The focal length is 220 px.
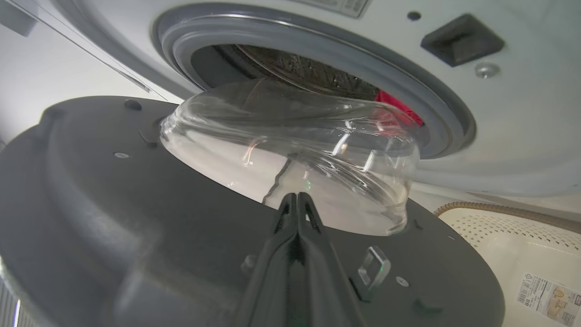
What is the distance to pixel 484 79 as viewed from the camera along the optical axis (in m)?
0.104

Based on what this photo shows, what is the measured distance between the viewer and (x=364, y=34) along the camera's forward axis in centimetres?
10.8

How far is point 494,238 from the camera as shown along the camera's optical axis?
15.05 inches

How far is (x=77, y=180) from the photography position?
0.124 meters

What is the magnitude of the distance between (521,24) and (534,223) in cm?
41.2

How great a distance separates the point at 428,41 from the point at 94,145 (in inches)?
8.53

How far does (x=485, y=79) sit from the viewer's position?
0.341ft

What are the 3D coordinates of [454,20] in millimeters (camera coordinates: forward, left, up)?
(81, -63, 62)

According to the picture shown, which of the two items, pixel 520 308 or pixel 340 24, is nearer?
pixel 340 24

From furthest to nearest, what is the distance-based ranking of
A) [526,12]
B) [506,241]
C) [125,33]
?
[506,241], [125,33], [526,12]

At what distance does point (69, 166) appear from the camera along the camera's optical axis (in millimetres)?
131

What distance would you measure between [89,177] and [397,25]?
0.591ft

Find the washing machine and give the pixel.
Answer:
(521, 113)

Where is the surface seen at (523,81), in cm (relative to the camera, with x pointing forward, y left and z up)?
(9.5, -10.7, 4.6)

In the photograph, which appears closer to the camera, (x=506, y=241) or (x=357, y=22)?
(x=357, y=22)

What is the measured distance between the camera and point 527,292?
14.84 inches

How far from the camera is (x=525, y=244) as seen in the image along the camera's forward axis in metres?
0.357

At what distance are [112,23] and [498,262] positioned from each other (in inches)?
24.75
